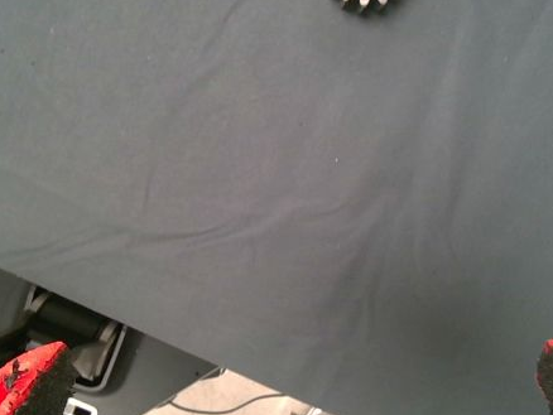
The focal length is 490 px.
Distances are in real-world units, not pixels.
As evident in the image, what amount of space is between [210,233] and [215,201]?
22 mm

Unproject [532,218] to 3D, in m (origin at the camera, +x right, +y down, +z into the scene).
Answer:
(0.165, 0.008, 0.314)

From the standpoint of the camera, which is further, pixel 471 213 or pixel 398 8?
pixel 471 213

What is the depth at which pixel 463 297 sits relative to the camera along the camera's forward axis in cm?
32.4

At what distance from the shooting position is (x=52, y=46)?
0.973 feet

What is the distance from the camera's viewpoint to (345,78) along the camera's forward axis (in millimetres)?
301

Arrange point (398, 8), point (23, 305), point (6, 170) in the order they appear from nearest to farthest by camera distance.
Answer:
point (398, 8) → point (6, 170) → point (23, 305)

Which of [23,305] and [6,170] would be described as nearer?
[6,170]

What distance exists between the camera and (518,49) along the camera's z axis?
292 millimetres

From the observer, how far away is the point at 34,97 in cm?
30.2

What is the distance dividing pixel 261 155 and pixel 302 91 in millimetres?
47

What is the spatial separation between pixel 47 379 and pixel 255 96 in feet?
0.792

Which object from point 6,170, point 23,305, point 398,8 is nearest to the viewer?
point 398,8

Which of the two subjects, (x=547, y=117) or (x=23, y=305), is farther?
(x=23, y=305)

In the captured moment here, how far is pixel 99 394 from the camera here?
93.1 centimetres

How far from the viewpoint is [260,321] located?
329 mm

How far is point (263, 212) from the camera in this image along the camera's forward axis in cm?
31.5

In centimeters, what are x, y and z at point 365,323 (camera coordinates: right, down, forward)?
(6.0, 7.9, 32.8)

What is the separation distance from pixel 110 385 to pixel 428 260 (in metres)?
0.812

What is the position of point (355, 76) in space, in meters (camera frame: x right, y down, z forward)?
(0.048, -0.080, 0.300)

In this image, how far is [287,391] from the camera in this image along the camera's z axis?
0.340 metres

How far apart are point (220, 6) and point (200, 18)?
14 millimetres

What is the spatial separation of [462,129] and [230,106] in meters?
0.145
